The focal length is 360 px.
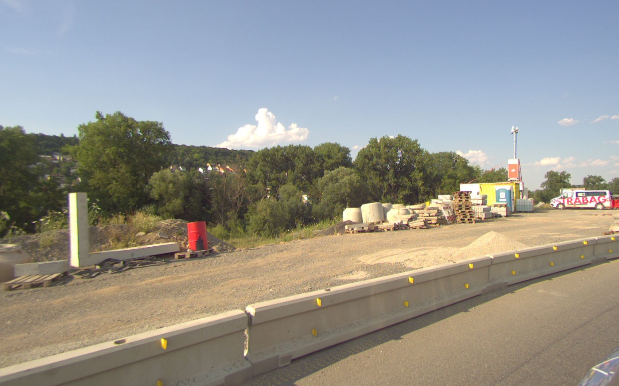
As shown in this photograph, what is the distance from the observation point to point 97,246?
10.9m

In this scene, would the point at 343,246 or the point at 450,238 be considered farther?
the point at 450,238

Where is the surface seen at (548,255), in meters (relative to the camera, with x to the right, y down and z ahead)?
(4.20, 1.07, 6.33)

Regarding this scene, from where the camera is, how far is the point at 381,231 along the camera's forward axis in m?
15.8

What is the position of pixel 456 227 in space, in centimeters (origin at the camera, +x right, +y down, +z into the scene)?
(654, 149, 1604)

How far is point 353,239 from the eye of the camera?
1291 centimetres

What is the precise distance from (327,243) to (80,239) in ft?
23.2

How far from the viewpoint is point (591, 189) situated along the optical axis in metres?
37.2

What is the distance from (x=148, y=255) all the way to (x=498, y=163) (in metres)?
37.6

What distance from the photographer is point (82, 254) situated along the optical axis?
9189mm

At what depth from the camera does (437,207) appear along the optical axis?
18.9 m

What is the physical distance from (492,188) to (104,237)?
3164 cm

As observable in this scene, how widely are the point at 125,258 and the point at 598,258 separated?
37.0 ft

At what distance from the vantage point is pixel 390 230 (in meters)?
15.9

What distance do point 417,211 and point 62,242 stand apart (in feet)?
56.8

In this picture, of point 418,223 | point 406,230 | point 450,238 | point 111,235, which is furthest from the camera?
point 418,223

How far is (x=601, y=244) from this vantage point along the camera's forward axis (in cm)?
767

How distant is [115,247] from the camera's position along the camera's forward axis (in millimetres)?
10885

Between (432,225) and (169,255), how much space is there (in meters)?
11.5

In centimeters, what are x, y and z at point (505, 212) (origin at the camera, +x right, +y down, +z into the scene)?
(1426, 135, 2610)

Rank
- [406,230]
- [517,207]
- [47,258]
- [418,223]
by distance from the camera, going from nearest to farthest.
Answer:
[47,258]
[406,230]
[418,223]
[517,207]

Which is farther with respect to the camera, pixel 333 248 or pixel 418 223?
pixel 418 223

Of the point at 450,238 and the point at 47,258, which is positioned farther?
the point at 450,238
